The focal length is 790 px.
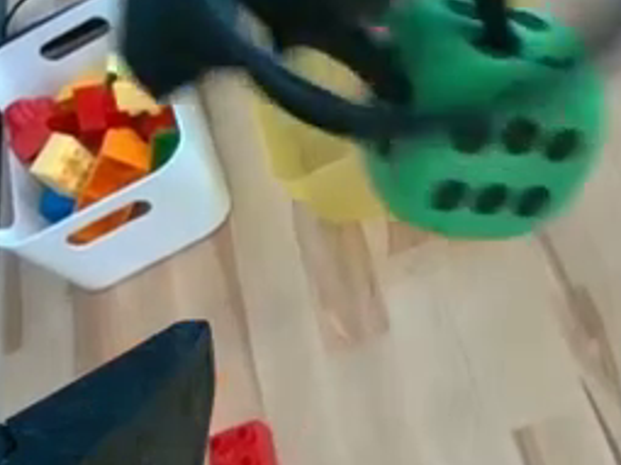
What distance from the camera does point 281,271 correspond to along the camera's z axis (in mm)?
513

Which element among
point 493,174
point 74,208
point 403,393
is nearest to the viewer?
point 493,174

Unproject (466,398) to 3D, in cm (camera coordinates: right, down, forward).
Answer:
(8.5, 8.9, 42.4)

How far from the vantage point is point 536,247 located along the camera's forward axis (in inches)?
17.81

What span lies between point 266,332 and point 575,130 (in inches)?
10.11

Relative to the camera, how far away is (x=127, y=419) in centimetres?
7.9

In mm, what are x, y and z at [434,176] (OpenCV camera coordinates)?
(48, -21, 300)

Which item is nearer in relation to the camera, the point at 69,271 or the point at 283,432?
the point at 283,432

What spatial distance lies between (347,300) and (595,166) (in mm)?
170

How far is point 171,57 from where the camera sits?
25.9 centimetres

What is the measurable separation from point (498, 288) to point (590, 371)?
0.071 meters

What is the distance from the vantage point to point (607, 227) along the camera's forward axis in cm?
44.1

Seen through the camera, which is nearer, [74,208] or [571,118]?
[571,118]

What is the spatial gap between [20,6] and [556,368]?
615 millimetres

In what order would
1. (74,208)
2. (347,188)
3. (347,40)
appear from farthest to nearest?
1. (74,208)
2. (347,188)
3. (347,40)

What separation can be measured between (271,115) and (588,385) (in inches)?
10.24

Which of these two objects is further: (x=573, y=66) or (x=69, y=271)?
(x=69, y=271)

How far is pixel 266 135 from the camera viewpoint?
51.0cm

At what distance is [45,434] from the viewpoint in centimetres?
7.5

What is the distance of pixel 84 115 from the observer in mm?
572

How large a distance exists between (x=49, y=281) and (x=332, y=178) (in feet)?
0.795

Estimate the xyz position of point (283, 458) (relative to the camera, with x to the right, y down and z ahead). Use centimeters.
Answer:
(-1.4, 12.6, 44.7)

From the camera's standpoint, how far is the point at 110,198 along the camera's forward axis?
48.9cm
